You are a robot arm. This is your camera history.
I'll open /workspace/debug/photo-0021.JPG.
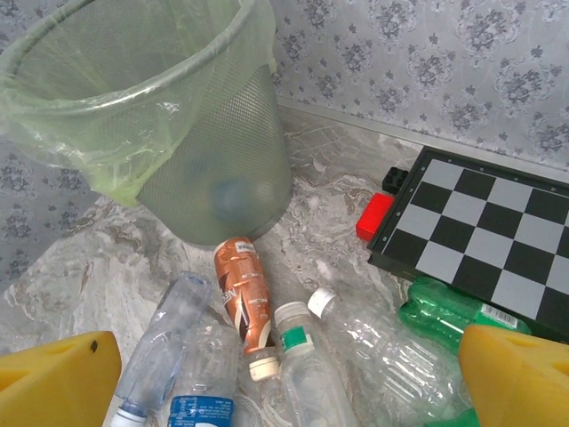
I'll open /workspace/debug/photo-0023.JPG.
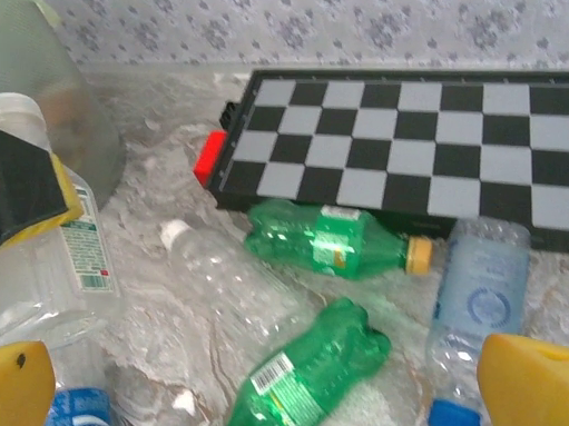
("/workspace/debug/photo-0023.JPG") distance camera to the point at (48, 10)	42 centimetres.
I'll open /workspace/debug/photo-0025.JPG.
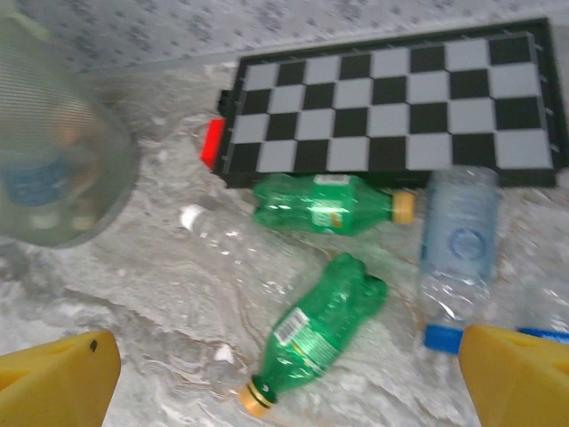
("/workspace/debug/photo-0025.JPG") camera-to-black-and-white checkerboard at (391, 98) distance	38 centimetres.
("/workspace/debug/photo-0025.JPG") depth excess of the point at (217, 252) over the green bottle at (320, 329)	12 centimetres.
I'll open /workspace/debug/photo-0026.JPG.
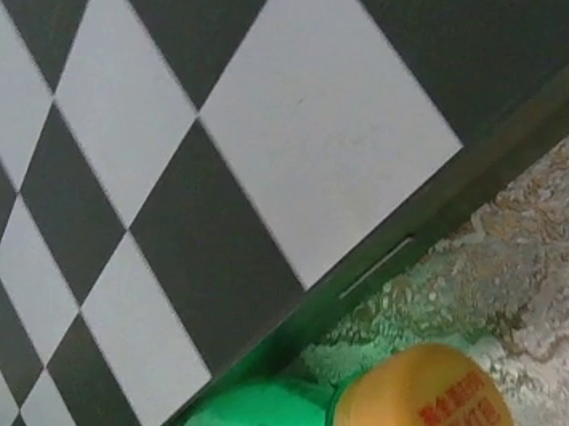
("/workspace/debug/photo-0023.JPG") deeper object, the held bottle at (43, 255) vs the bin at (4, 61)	The bin.
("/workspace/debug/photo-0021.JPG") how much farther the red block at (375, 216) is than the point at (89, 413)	37 centimetres.
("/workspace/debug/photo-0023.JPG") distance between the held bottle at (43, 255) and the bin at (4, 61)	23 centimetres.
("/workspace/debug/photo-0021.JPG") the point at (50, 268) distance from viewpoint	56 centimetres.
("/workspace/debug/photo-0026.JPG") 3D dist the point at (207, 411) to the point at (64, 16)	10 centimetres.
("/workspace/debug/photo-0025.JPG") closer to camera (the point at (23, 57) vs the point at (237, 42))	The point at (23, 57).
